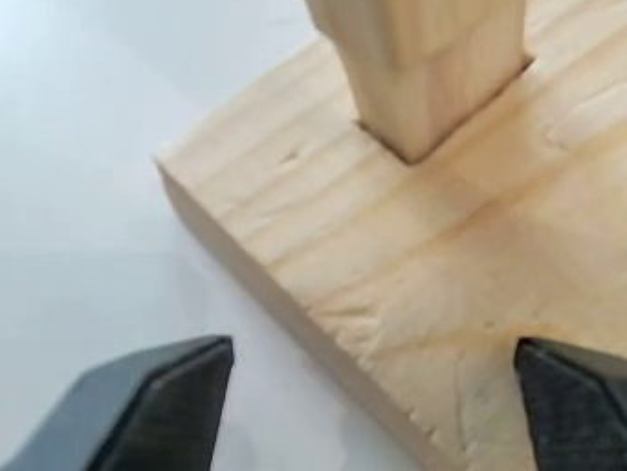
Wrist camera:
The camera sees point (x=323, y=272) at a depth of four inches.
The estimated distance from point (x=517, y=197) to point (x=616, y=360) is two inches.
Relative to the camera, point (x=371, y=341) sits at a depth of four inches.
Seen from the camera, point (x=517, y=197) lies at a depth of five inches.
Point (x=160, y=248) sits five inches from the camera.
Of point (x=499, y=393) and point (x=616, y=360), the more distant from the viewpoint is point (x=499, y=393).
The distance from the camera to point (x=307, y=420) is five inches.
